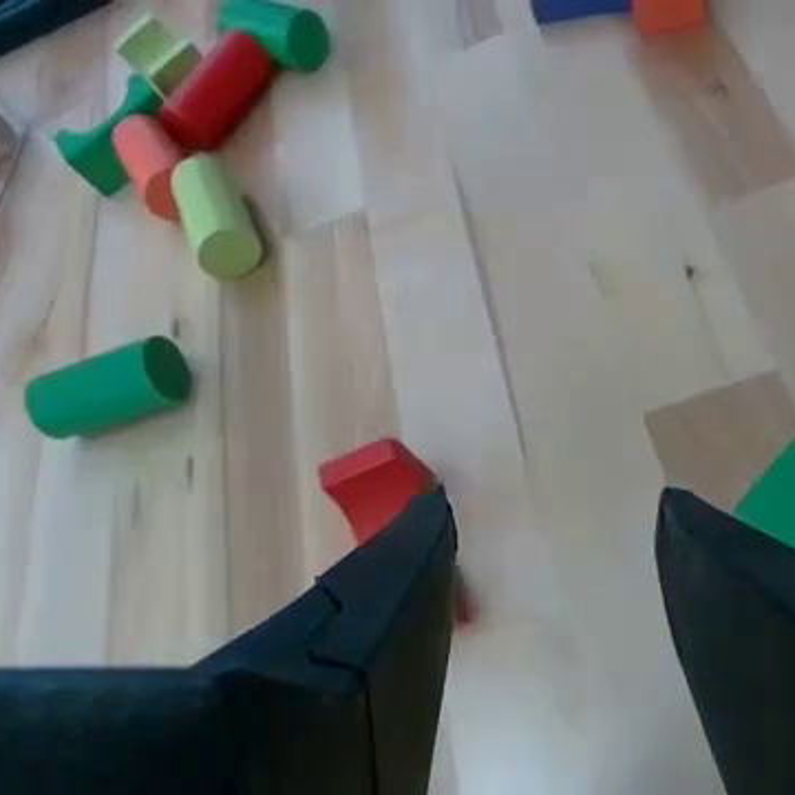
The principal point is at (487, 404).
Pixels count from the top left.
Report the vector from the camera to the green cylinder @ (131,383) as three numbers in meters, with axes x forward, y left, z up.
0.293, 0.147, 0.009

